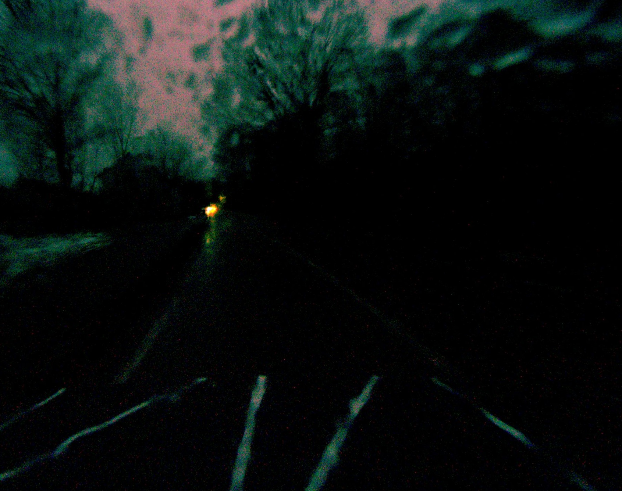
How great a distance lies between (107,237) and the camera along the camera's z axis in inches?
599

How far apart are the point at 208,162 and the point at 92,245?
33.1m

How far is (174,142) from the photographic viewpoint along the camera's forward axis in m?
37.8

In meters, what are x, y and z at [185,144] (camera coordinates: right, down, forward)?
(-17.49, -12.37, 37.49)

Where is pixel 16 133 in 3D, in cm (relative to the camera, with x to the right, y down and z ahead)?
(-1733, -612, 1519)

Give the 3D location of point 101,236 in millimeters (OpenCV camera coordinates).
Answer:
(-11439, -408, 15158)

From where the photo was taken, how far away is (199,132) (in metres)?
25.5

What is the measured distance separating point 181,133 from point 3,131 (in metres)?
25.7

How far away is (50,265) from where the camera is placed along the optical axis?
25.5 feet

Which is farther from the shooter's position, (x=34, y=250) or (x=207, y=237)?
(x=207, y=237)

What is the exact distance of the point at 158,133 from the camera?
130ft

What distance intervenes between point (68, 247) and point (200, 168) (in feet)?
111

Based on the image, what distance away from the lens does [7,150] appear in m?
15.6

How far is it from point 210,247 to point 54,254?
5485 millimetres

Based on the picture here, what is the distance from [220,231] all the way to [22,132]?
498 inches

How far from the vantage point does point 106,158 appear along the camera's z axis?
38.1m

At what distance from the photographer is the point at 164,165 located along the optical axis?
41.8 m

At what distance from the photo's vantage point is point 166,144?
3928 centimetres

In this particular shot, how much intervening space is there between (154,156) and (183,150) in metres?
3.90
